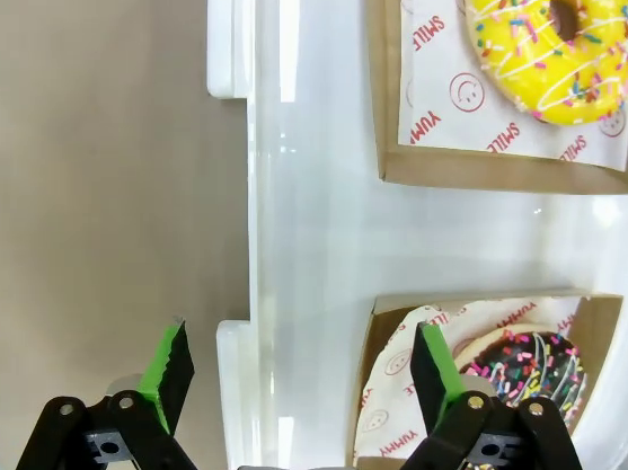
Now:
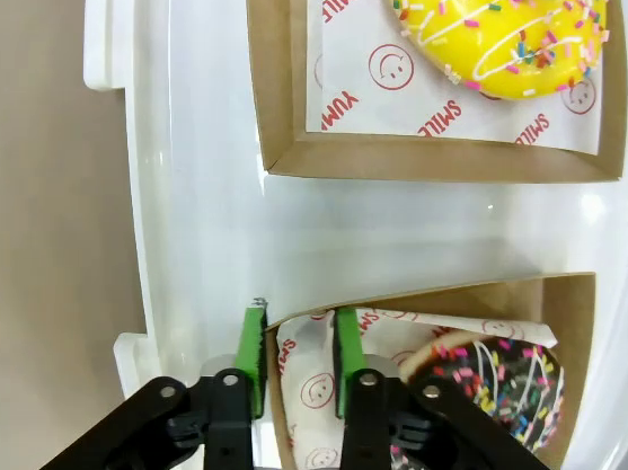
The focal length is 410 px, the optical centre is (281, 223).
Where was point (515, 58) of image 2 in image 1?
[571, 94]
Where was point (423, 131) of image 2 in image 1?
[490, 147]
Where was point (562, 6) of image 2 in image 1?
[606, 51]
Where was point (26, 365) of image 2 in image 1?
[102, 355]
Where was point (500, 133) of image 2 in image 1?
[548, 151]
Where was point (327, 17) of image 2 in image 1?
[417, 46]
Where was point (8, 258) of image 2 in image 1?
[94, 251]
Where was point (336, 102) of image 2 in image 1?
[423, 120]
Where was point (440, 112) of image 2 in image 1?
[503, 132]
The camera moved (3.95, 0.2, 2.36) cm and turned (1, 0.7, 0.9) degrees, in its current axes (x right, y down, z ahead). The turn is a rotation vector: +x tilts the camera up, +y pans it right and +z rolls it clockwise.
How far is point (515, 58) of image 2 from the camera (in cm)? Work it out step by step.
Same point in image 1: (571, 94)
Lens distortion: too large to triangulate
Depth: about 11.3 cm
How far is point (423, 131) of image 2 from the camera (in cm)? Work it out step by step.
Same point in image 1: (490, 147)
Lens distortion: too large to triangulate
Depth: about 15.0 cm
